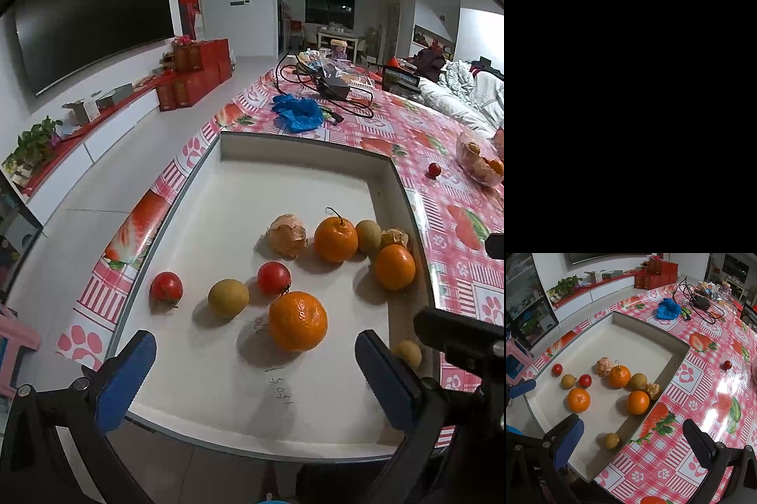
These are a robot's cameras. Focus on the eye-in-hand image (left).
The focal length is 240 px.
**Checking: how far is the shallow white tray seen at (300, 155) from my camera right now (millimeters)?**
260 mm

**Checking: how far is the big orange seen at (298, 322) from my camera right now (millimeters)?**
128 mm

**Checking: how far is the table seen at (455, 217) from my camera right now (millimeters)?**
221 mm

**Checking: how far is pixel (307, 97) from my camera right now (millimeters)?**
437 mm

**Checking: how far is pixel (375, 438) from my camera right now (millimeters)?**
107 mm

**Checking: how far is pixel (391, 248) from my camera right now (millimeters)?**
159 mm

